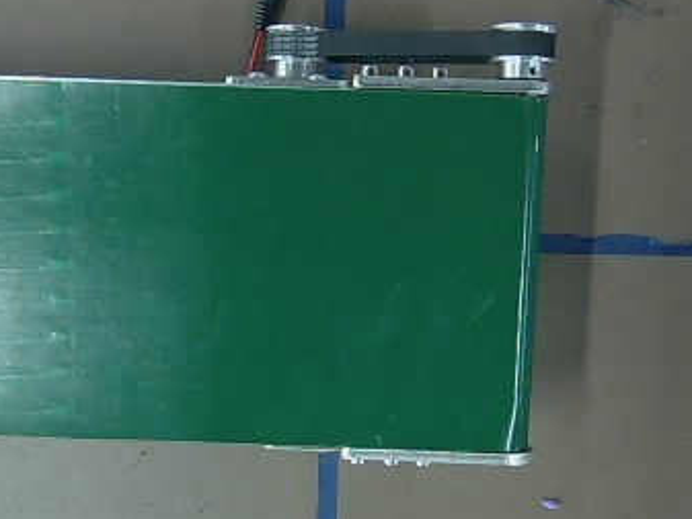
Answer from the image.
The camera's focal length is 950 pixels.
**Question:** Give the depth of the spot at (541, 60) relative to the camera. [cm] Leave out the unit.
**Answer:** 38.1

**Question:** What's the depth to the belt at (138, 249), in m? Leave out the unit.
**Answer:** 0.398

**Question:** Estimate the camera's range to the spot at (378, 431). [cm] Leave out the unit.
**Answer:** 39.5

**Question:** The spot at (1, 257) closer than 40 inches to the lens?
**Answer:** Yep

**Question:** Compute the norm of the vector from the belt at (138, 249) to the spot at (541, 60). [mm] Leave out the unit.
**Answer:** 180

